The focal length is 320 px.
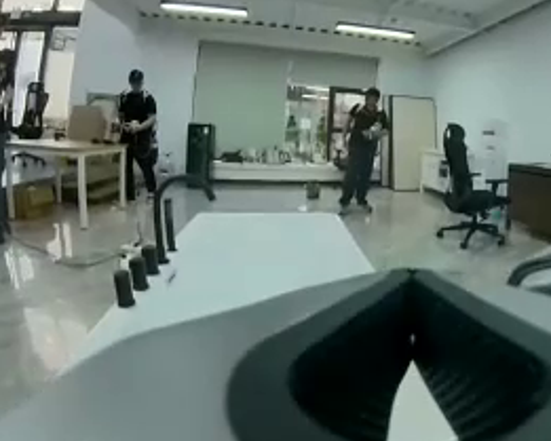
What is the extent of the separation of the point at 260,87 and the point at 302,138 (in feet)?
3.361

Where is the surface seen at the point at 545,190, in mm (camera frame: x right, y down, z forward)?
(2366, -122, 2198)

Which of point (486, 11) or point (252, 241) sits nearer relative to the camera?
point (252, 241)

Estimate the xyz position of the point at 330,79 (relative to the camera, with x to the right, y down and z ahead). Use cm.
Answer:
(72.6, -209.7, 448.4)

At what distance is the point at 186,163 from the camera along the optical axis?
5.438 meters

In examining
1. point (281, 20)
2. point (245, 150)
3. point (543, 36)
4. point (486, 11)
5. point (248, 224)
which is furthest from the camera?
point (245, 150)

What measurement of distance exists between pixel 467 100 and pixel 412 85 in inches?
35.40

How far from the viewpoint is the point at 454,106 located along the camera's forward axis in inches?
156.30

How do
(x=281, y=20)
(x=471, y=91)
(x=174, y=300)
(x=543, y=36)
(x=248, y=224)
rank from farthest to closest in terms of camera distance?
1. (x=281, y=20)
2. (x=471, y=91)
3. (x=543, y=36)
4. (x=248, y=224)
5. (x=174, y=300)

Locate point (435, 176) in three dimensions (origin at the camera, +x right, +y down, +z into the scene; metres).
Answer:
(2.354, -0.586, 4.373)

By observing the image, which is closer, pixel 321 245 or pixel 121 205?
pixel 321 245

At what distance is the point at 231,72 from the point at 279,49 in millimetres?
836

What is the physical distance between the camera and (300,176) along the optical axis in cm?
524.6

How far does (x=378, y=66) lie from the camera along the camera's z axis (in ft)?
13.992

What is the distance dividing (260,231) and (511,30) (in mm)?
3751

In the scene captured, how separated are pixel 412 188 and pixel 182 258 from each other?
4443mm

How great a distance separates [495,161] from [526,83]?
42.66 inches

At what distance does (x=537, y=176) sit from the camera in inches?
89.12

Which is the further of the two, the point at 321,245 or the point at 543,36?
the point at 543,36

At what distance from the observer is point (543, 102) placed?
240.0 cm

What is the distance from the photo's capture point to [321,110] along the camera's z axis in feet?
15.371

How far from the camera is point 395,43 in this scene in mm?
3990

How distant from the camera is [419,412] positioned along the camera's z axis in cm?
48.6
